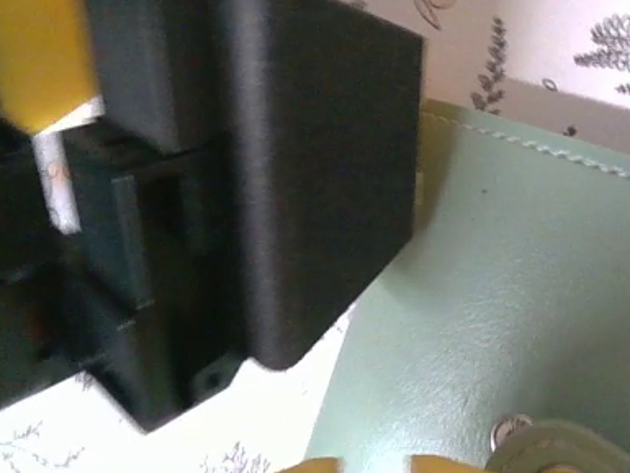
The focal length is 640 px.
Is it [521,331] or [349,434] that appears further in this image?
[349,434]

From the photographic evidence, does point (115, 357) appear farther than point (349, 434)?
No

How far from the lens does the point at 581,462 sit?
3.61 inches

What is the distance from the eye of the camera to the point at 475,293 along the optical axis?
0.113 m

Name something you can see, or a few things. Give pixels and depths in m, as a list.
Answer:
- card holder (560, 275): 0.103 m

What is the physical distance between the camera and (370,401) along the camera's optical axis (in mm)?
129

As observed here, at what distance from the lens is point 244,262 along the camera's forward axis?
0.309 ft

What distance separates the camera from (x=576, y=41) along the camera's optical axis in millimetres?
119

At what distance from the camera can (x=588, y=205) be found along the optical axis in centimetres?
10.0

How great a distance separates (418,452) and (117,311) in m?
0.065

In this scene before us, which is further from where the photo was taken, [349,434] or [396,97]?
[349,434]

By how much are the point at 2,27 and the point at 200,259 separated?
107mm

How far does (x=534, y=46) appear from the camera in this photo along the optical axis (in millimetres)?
125

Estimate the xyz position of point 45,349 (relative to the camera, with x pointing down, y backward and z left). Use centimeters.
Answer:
(1.7, -10.2, 4.1)

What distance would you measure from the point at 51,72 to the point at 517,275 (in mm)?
133

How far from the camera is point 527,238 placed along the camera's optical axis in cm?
10.7

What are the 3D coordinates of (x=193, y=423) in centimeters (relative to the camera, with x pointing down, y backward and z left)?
(5.4, -18.9, 3.5)

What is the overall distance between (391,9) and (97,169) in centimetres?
8.8
